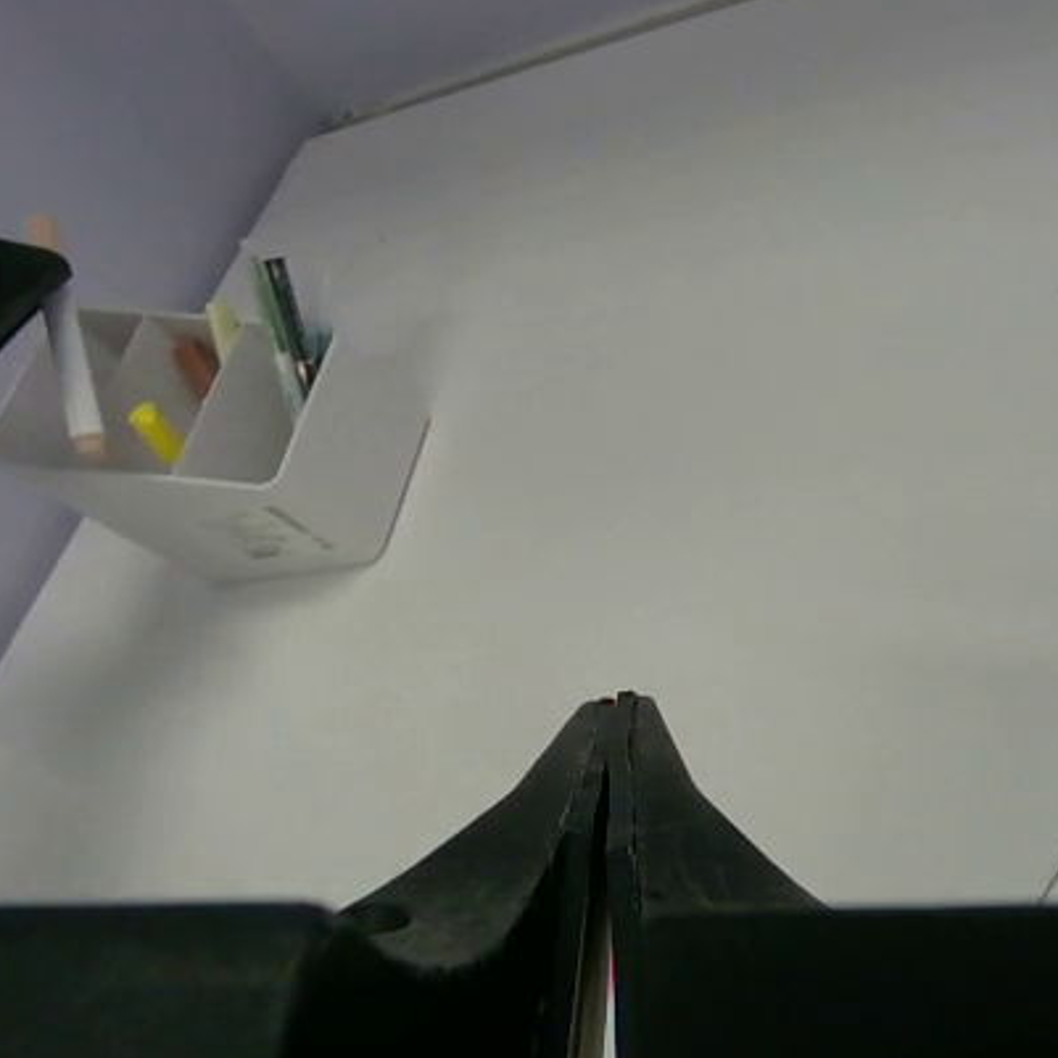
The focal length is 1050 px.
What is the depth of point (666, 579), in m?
0.407
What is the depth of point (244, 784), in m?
0.481
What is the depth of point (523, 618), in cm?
43.7
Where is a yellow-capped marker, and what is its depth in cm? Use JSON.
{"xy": [149, 420], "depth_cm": 46.5}
